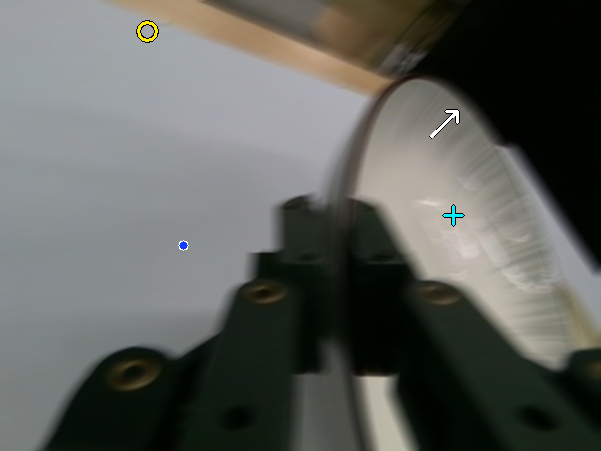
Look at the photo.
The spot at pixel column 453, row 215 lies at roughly twenty centimetres from the camera.
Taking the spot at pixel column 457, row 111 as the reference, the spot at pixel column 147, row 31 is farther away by twelve centimetres.
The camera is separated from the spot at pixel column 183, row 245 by twenty-two centimetres.
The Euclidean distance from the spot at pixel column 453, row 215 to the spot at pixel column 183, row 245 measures fourteen centimetres.
